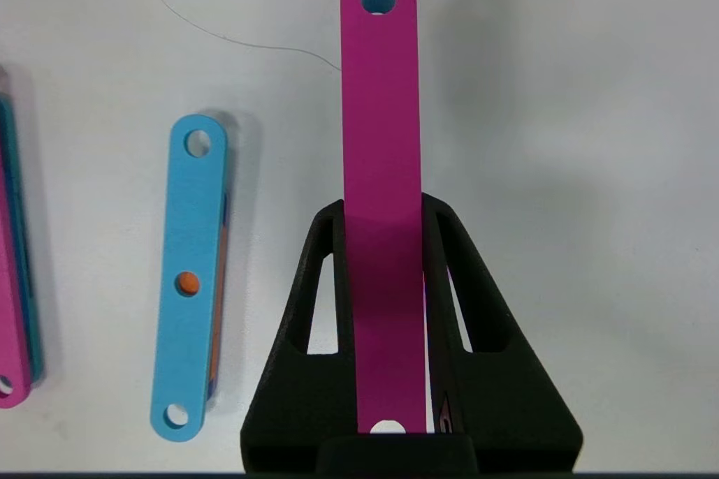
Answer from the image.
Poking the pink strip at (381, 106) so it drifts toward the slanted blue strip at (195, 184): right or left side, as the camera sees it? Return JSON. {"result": "right"}
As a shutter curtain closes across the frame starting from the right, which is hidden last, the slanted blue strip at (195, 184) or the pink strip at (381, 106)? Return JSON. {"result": "the slanted blue strip"}
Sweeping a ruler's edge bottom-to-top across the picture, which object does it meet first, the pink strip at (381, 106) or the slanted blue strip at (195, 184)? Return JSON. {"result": "the slanted blue strip"}
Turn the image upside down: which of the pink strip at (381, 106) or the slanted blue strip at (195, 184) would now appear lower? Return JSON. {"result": "the pink strip"}
